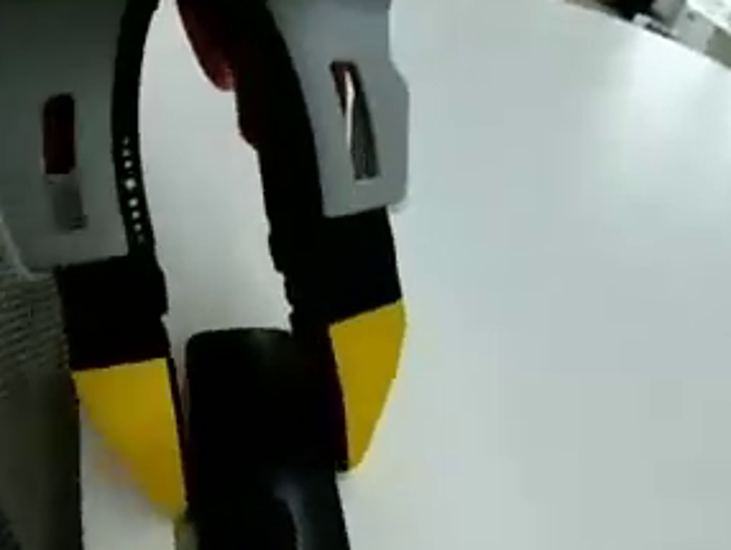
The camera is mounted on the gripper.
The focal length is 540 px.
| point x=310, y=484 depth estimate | 12.1 centimetres |
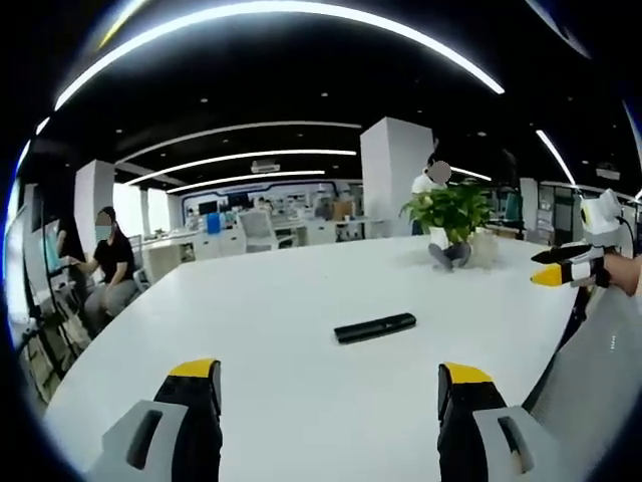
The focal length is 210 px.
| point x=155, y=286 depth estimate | 62.6 centimetres |
